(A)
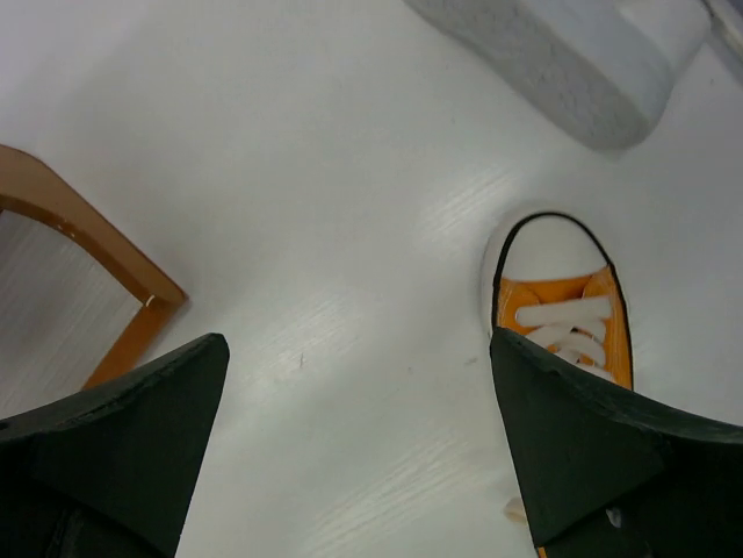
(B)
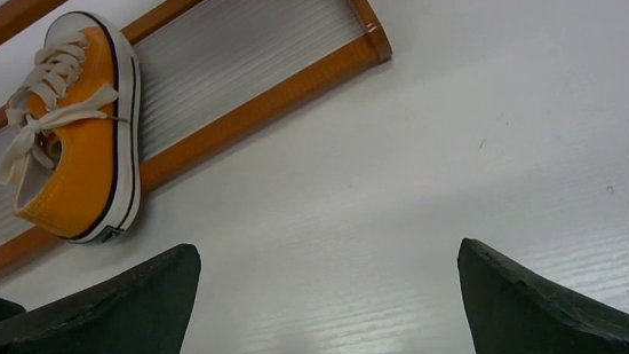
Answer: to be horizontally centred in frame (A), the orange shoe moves left.
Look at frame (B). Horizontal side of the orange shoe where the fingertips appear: right
